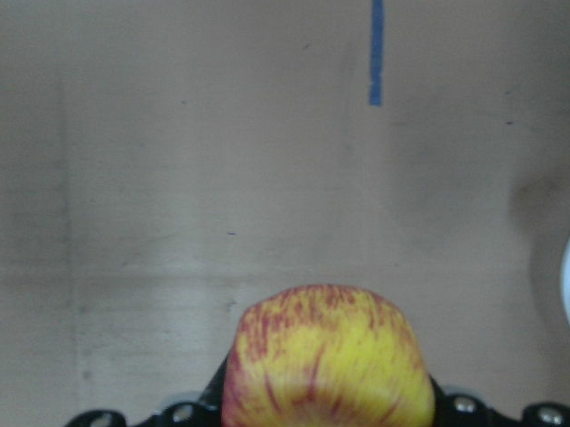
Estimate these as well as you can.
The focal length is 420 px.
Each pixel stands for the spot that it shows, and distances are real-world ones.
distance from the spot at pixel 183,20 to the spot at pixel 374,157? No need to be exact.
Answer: 7 in
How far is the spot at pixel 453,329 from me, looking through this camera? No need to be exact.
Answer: 14 in
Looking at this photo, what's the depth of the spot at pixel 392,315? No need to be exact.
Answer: 6 in
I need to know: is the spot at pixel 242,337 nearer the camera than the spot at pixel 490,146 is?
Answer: yes
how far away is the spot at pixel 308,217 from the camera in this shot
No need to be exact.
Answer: 14 in
